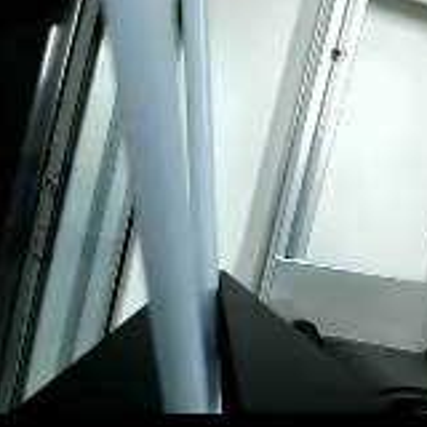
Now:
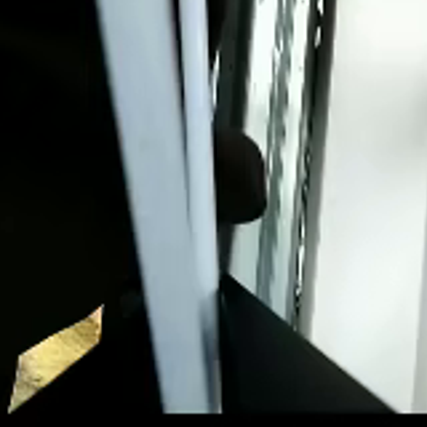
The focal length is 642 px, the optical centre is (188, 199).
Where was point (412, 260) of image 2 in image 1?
[274, 53]
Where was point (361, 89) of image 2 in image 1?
out of view
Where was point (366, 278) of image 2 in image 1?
[228, 62]
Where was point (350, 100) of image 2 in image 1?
out of view
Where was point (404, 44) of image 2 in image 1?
out of view
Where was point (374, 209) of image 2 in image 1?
out of view
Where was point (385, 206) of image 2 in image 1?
out of view
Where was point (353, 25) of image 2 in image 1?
out of view
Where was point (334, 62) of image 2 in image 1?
out of view
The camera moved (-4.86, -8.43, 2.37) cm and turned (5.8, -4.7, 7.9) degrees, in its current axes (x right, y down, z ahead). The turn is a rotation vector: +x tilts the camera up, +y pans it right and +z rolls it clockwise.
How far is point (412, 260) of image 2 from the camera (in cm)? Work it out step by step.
In image 1: (274, 53)
Lens distortion: small
With the camera's turn undone = (274, 53) rotated by (-5.8, 4.7, -7.9) degrees = (310, 105)
Parallax in y = 105 - 260 = -155 px
Pixels from centre = 105 - 199 = -94 px
Depth = (focal length × move down - pixels from centre × move ahead) / parallax = (642 × (-8.43) - (-94) × 2.37) / (-155) = (-5412.06 - (-222.78)) / (-155) = -5189.28 / (-155) = 33.5 cm
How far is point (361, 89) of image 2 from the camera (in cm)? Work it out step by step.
In image 1: out of view, so can't triangulate
Depth ≈ 32.7 cm
